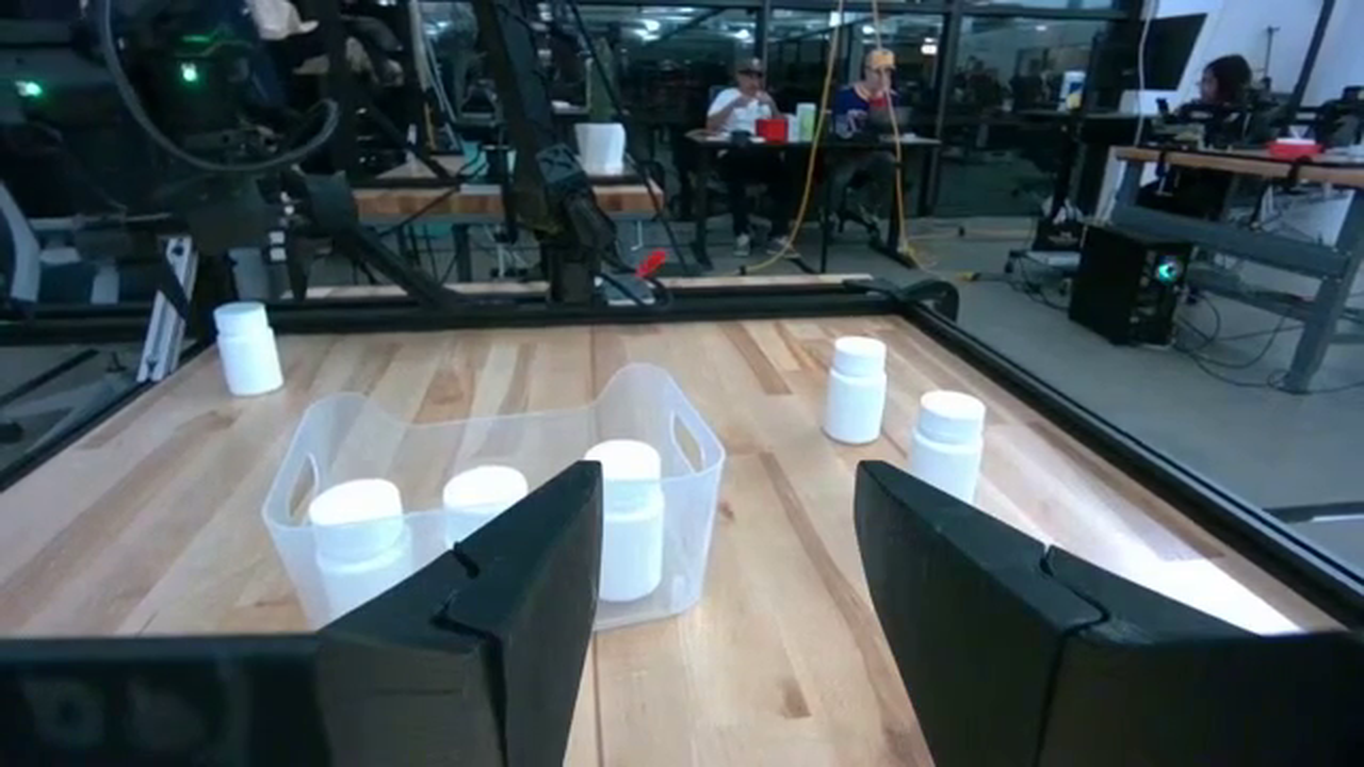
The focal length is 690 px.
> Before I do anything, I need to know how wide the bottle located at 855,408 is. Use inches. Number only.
1.6
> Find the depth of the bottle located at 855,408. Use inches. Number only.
19.6
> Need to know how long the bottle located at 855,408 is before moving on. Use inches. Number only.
3.1
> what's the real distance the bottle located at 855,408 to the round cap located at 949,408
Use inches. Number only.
4.1
